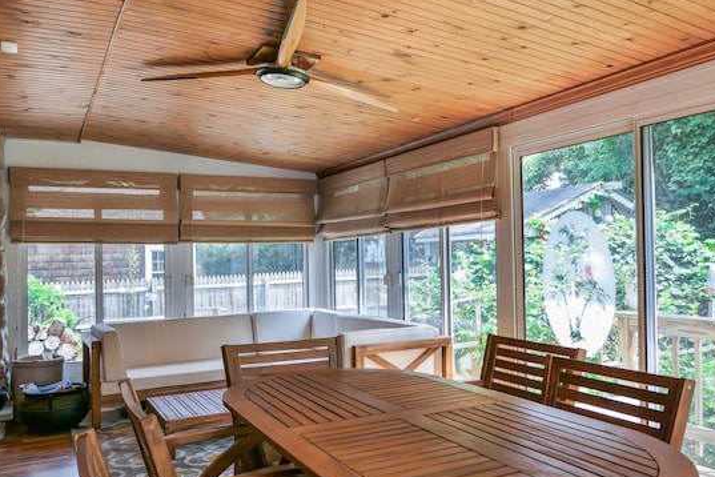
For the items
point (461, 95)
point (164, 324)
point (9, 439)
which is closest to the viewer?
point (461, 95)

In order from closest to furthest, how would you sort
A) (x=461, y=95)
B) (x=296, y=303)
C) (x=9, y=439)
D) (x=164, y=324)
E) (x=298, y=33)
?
(x=298, y=33) → (x=461, y=95) → (x=9, y=439) → (x=164, y=324) → (x=296, y=303)

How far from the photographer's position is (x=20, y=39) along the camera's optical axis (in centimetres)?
336

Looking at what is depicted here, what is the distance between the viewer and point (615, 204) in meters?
3.54

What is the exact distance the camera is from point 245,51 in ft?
11.4

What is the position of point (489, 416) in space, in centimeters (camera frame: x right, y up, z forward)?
(45, -61, 203)

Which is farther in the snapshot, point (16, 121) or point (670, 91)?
point (16, 121)

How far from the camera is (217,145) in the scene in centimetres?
587

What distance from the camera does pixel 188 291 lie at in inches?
247

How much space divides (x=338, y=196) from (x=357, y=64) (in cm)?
292

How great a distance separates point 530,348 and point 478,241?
204cm

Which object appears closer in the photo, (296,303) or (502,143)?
(502,143)

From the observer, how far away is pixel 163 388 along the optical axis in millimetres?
5024

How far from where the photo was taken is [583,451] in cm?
166

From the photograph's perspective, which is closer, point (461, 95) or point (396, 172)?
point (461, 95)

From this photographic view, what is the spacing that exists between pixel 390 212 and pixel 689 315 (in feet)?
9.19

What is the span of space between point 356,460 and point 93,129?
4817 mm

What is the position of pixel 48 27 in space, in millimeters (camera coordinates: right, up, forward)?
(-1646, 1124, 3203)

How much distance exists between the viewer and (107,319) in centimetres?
590

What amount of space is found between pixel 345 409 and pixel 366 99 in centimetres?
202

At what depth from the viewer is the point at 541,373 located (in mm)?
2486

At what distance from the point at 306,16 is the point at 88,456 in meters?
2.30

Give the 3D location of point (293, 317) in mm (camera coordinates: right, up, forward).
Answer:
(-669, -830, 6234)
